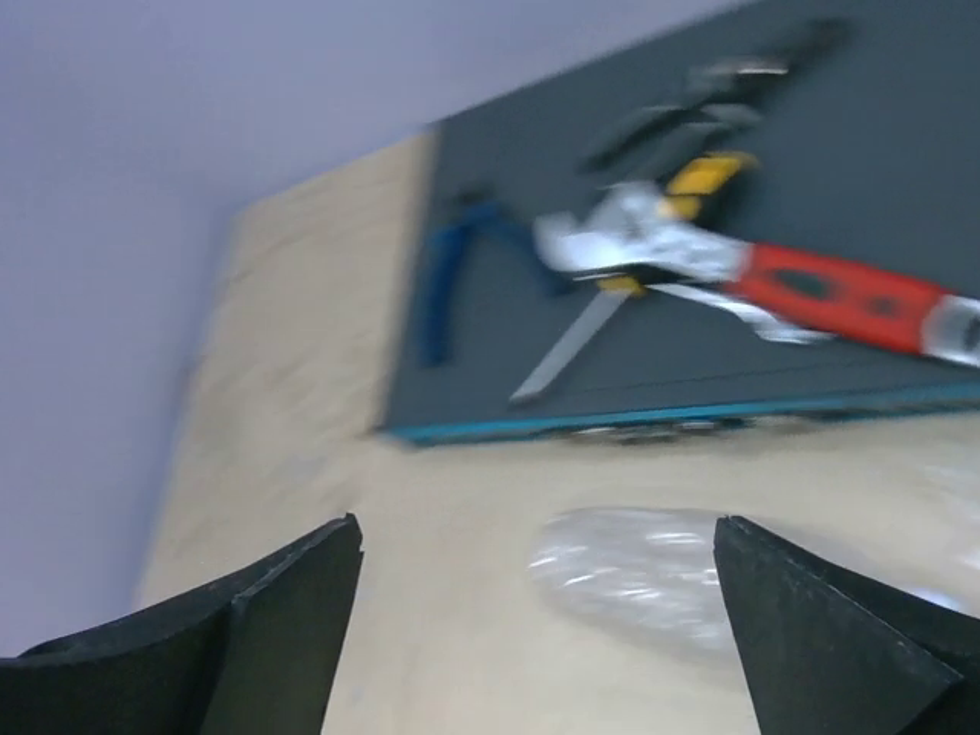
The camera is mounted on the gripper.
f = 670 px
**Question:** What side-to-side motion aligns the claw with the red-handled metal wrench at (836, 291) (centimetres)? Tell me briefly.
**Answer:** Probably 14.5 cm to the right.

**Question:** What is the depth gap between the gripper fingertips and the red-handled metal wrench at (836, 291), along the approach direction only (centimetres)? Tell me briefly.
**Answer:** Estimated 18.0 cm.

